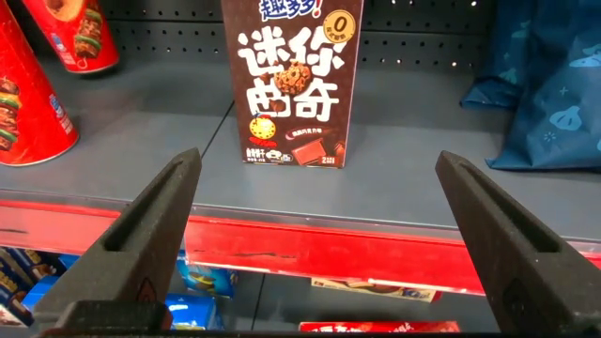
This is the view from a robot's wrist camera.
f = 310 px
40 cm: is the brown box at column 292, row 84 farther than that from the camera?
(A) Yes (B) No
B
